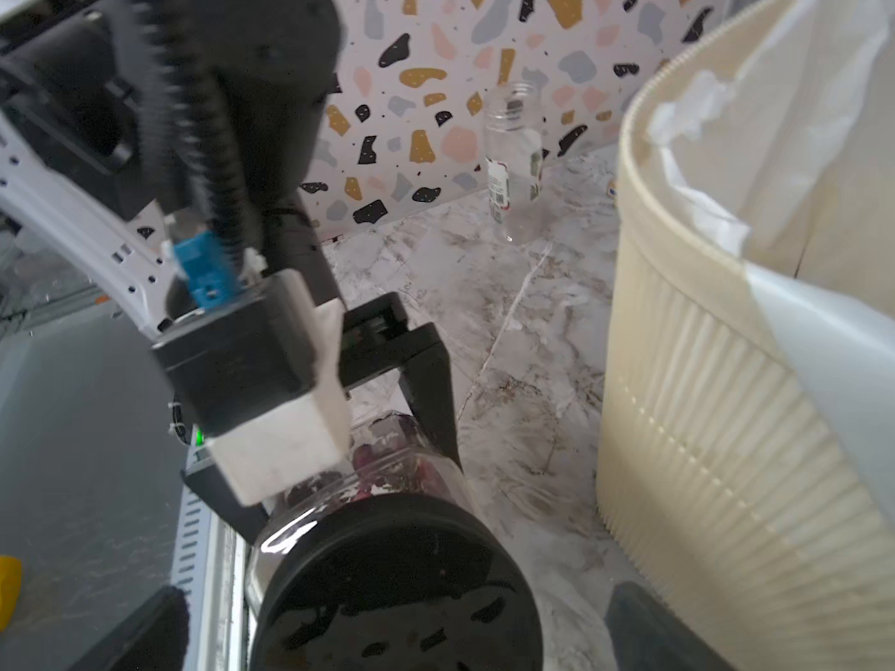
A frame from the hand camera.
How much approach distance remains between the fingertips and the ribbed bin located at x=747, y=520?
I'd say 6.6 centimeters.
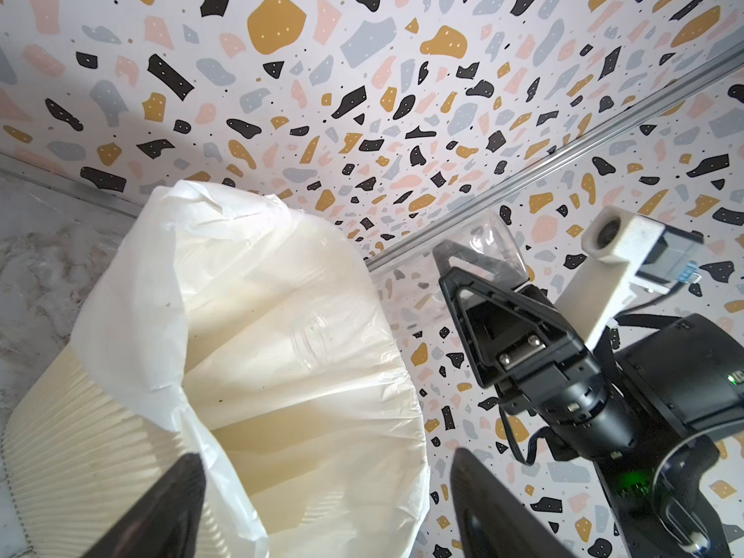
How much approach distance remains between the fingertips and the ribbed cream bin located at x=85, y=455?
I'd say 5.7 centimeters.
